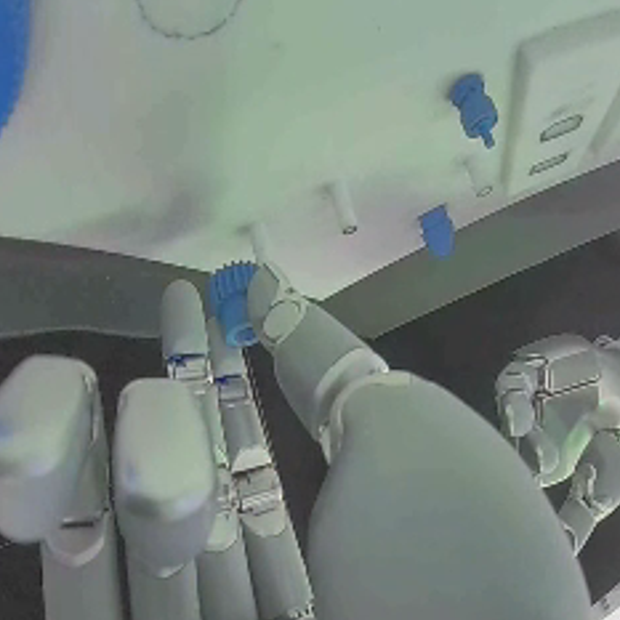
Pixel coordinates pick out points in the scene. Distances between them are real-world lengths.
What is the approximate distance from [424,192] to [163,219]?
0.479 ft

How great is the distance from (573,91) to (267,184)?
0.457 feet

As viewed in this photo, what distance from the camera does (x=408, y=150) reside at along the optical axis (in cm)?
16.4

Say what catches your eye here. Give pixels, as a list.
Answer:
- small blue gear [238,294]

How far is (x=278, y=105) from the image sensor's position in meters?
0.114

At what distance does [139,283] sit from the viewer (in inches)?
7.09

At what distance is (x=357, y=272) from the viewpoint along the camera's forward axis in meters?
0.311

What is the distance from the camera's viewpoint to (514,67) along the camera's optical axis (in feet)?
0.402

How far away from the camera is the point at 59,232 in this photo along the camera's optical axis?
0.386 feet

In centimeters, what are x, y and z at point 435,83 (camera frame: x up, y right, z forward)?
(7.0, 4.6, 12.5)

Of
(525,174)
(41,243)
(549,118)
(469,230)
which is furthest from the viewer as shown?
(469,230)

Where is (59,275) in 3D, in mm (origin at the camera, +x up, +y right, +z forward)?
(17, -111, 140)

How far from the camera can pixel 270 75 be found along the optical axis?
0.335 feet

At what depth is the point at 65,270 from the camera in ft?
0.456

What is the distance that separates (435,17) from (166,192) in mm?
103

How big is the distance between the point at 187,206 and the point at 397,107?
0.088 metres

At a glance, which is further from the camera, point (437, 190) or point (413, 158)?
point (437, 190)

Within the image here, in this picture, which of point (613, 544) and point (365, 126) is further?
point (613, 544)
